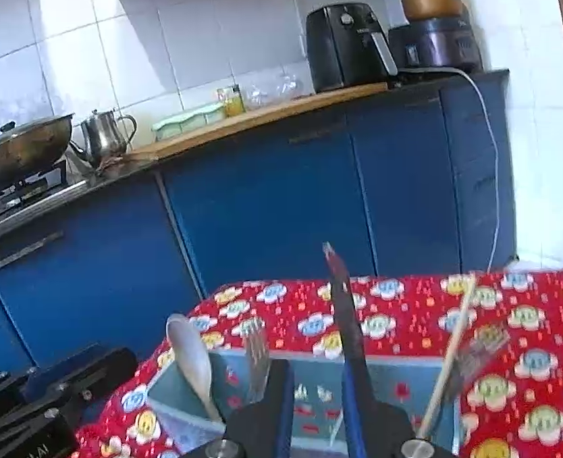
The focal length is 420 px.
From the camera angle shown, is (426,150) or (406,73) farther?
(406,73)

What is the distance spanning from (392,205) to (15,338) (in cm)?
96.2

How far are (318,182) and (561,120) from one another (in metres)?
0.941

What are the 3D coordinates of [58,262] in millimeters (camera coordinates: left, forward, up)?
(412, 683, -53)

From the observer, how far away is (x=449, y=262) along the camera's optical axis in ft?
4.214

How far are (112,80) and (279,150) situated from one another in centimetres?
63.5

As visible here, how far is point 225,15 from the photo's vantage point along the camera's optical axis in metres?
1.269

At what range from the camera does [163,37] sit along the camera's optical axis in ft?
3.890

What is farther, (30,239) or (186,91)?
(186,91)

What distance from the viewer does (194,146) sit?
0.759 m

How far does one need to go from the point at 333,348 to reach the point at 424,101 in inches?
36.02

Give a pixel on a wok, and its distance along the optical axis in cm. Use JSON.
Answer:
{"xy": [10, 150], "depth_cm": 72.2}

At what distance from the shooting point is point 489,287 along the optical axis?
42.5 centimetres

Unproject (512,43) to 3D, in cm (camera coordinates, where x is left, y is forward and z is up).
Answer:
(-79.8, 120.5, 68.5)

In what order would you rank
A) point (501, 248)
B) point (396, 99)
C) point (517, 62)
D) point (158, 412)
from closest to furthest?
point (158, 412)
point (396, 99)
point (517, 62)
point (501, 248)

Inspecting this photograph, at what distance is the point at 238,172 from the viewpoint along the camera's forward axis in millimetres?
845

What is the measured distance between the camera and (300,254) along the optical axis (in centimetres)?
95.9

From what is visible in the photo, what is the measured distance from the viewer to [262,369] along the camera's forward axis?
238mm
